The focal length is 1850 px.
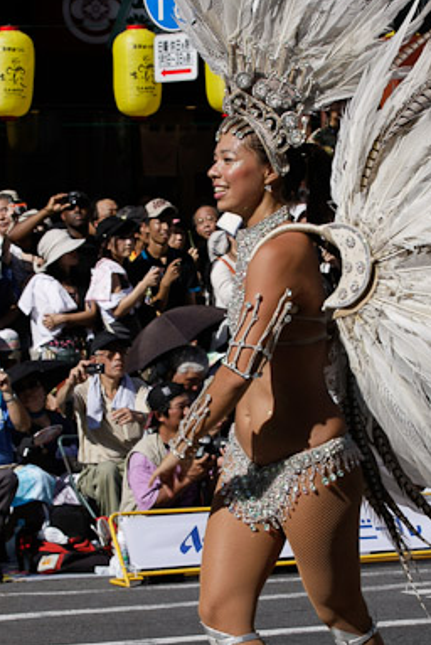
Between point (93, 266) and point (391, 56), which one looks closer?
point (391, 56)

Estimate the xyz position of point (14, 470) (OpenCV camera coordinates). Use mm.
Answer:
(-1322, 973, 12141)

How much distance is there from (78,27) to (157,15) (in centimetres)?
285

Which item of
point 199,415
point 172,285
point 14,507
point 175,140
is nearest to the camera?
point 199,415

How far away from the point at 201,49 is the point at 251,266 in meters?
0.83

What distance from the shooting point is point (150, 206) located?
49.7 ft

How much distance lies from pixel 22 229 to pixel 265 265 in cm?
969

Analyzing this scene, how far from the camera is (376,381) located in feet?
19.1

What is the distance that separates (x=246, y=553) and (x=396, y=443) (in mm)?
612

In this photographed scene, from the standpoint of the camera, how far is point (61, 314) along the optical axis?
1409 cm

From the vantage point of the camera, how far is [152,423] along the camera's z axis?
1174 cm

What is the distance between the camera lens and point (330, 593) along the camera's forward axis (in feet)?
18.9

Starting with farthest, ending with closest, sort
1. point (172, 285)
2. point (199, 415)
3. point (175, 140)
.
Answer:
1. point (175, 140)
2. point (172, 285)
3. point (199, 415)

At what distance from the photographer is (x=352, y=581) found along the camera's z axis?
5.80 meters

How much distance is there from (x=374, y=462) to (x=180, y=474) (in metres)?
0.68

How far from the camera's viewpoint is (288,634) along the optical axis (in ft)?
29.9

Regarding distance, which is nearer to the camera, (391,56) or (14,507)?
(391,56)

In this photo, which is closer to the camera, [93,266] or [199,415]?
[199,415]

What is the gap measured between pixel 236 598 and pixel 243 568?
3.8 inches

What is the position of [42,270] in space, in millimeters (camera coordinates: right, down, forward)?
(-1371, -414, 14722)

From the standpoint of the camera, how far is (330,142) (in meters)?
6.05

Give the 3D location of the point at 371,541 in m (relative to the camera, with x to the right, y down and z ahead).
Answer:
(1.02, 1.43, 12.07)

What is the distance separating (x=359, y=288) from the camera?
229 inches
